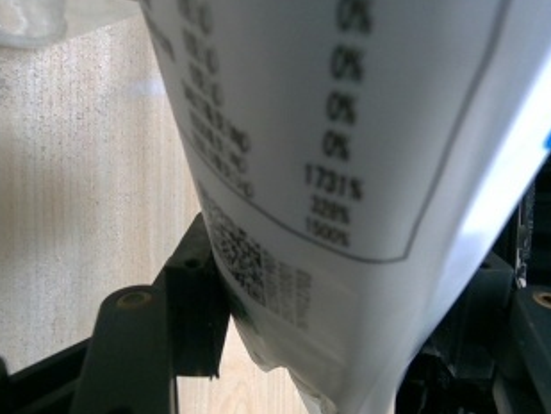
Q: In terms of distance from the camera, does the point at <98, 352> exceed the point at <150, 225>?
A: no
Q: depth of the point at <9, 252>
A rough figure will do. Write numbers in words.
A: thirteen centimetres
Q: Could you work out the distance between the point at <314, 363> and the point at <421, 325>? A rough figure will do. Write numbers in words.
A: two centimetres
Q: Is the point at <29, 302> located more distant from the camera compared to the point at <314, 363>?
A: yes
